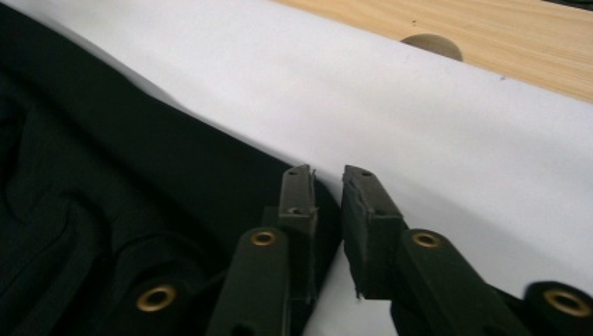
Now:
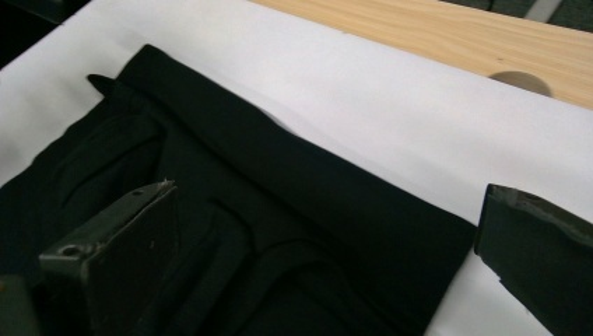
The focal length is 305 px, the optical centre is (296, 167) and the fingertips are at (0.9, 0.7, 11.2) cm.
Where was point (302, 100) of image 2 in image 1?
[196, 69]
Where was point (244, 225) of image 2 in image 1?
[99, 220]
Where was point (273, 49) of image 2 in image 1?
[170, 14]
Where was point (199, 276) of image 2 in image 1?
[50, 284]
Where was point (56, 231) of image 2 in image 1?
out of view
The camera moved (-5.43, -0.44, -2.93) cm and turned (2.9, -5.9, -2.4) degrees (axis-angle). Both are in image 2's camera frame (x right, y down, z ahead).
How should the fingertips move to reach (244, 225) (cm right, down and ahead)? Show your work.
Match in image 1: (99, 220)
Lens distortion: small
Without the rotation = (99, 220) rotated by (-2.9, 5.9, 2.4) degrees = (137, 225)
Disparity in x = 137 - 244 = -107 px
Pixels from centre = 137 - 296 = -159 px
Depth = (focal length · move right - pixels from centre · move ahead) / disparity = (305 · (-5.43) - (-159) · (-2.93)) / (-107) = (-1656.15 - 465.87) / (-107) = -2122.02 / (-107) = 19.8 cm
Right of the camera = (x - centre x) · depth / focal length = (244 - 296) · 19.8 / 305 = -3.4 cm
Down from the camera = (y - centre y) · depth / focal length = (225 - 167) · 19.8 / 305 = 3.8 cm
From the fingertips = (right, down, depth) - fingertips = (-3.4, 3.8, 19.8) - (0.9, 0.7, 11.2) = (-4.3, 3.1, 8.6) cm
Is that point where the fingertips would close? no
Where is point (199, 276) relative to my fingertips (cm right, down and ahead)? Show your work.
Match in image 1: (50, 284)
Lens distortion: small
Without the rotation = (50, 284) rotated by (-2.9, 5.9, 2.4) degrees = (89, 283)
Disparity in x = 89 - 199 = -110 px
Pixels from centre = 89 - 296 = -207 px
Depth = (focal length · move right - pixels from centre · move ahead) / disparity = (305 · (-5.43) - (-207) · (-2.93)) / (-110) = (-1656.15 - 606.51) / (-110) = -2262.66 / (-110) = 20.6 cm
Right of the camera = (x - centre x) · depth / focal length = (199 - 296) · 20.6 / 305 = -6.6 cm
Down from the camera = (y - centre y) · depth / focal length = (276 - 167) · 20.6 / 305 = 7.4 cm
From the fingertips = (right, down, depth) - fingertips = (-6.6, 7.4, 20.6) - (0.9, 0.7, 11.2) = (-7.5, 6.7, 9.4) cm
Is that point where the fingertips would close? no
